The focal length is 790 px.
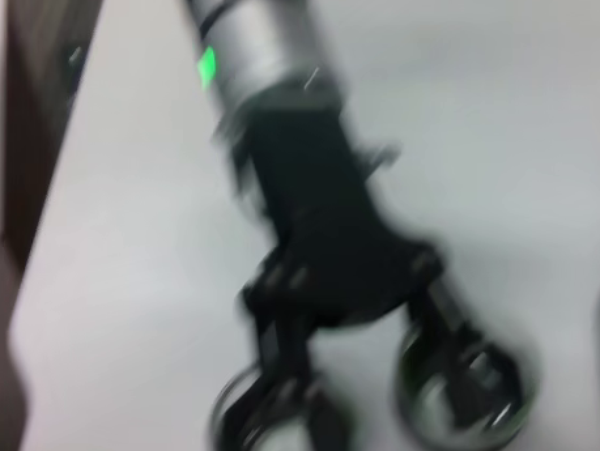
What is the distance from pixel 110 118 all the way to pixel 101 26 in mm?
102

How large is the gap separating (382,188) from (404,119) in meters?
0.069

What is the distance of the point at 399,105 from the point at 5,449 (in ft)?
2.387

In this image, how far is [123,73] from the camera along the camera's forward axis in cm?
61.0

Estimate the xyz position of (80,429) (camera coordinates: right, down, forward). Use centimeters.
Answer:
(-12.0, 11.2, 44.4)

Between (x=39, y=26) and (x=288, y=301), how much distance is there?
5.444ft

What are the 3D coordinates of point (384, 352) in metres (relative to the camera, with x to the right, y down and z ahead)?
(0.050, 0.075, 0.468)

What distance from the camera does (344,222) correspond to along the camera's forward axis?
1.089 ft

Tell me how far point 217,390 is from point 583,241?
0.836ft

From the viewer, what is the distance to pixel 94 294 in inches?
19.50

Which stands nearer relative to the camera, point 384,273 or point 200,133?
point 384,273

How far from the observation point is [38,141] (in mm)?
1056

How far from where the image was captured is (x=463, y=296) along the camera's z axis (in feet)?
1.605

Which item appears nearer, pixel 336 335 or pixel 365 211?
pixel 365 211

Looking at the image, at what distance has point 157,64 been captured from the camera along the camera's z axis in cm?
61.7

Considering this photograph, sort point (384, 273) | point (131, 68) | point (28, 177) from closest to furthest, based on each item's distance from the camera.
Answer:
1. point (384, 273)
2. point (131, 68)
3. point (28, 177)

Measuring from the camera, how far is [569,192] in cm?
53.7

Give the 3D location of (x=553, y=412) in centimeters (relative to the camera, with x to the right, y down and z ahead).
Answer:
(14.4, 10.6, 44.3)

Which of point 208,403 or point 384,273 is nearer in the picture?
point 384,273

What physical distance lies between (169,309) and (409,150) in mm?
203

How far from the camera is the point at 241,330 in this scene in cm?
47.9

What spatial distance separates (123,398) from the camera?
454mm

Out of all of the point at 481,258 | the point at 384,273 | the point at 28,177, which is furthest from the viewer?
the point at 28,177
